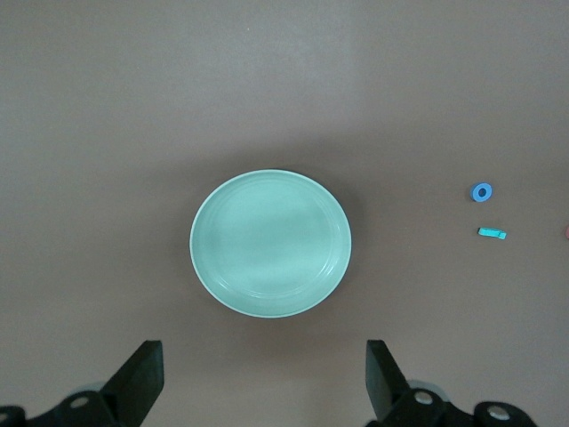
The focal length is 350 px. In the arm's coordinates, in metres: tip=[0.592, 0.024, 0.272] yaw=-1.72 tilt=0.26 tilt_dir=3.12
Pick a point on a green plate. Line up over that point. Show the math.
Green plate: at (271, 237)
Spot straight below the gripper: (270, 192)
Offset right in the image: about 0.000 m
Offset up in the image: about -0.060 m
Image right, in the arm's axes = (cos(yaw), sin(yaw)) = (cos(-1.72), sin(-1.72)) = (-0.149, -0.989)
Image up, in the arm's axes = (-sin(yaw), cos(yaw)) = (0.989, -0.149)
Move = offset right * image right + offset up * image up = 0.000 * (-0.149, -0.989) + (-0.060) * (0.989, -0.149) = (-0.059, 0.009) m
Goal = tip + move = (0.592, 0.024) + (-0.059, 0.009) = (0.533, 0.033) m
Length of the move = sqrt((-0.059)^2 + 0.009^2) = 0.060 m
Lined up to begin with (within 0.02 m)? 0.060 >= 0.02, so no
